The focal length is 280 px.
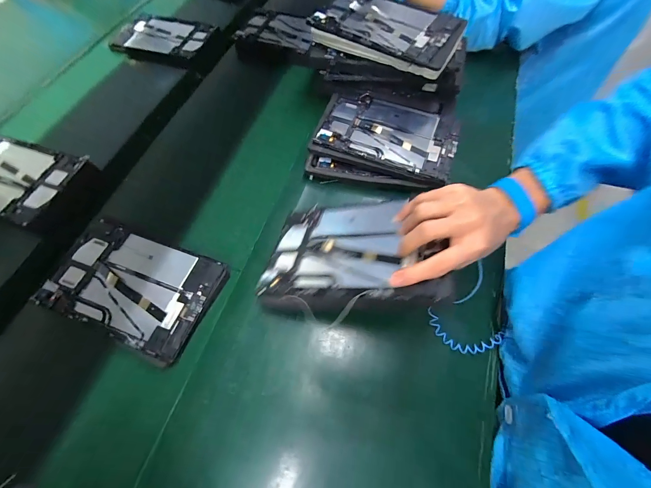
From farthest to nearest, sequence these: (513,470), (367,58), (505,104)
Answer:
(505,104)
(367,58)
(513,470)

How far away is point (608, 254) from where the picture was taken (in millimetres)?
259

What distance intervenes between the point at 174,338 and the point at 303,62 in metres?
0.65

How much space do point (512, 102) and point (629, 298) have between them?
0.78 metres

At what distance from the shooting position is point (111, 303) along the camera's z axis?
41.0 cm

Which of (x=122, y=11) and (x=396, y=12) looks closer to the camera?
(x=396, y=12)

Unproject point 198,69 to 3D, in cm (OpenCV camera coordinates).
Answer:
(-29.6, -40.9, 66.2)

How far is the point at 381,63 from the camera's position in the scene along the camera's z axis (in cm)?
49.6

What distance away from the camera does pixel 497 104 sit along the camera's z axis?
2.644 feet

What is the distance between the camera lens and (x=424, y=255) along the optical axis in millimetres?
309

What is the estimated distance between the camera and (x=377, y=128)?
1.699 ft

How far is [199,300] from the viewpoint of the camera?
1.346ft

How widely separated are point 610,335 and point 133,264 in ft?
1.84

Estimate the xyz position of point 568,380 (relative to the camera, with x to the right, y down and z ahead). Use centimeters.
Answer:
(20.6, 11.5, 24.0)

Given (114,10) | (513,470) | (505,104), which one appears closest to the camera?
(513,470)

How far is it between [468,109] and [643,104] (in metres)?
0.59

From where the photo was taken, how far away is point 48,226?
1.698 feet

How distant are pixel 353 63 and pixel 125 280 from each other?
52.7 cm

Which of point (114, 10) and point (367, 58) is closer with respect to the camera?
point (367, 58)

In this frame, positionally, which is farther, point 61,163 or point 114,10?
point 114,10

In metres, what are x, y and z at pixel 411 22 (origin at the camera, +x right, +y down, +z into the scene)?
(0.152, -0.391, 0.501)

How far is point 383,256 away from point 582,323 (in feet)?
0.62

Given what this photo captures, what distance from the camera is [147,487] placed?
0.975 feet
